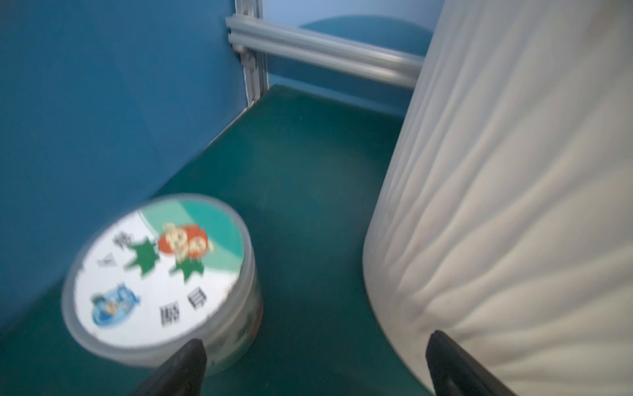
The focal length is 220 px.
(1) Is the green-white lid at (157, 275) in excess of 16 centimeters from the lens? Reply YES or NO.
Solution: NO
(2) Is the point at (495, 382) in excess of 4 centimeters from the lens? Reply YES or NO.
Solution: YES
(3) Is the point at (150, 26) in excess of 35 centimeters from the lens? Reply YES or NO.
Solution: NO
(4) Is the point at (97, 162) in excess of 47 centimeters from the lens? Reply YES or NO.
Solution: NO
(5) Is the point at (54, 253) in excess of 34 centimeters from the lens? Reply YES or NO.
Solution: NO
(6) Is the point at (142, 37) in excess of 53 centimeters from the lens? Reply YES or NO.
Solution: NO
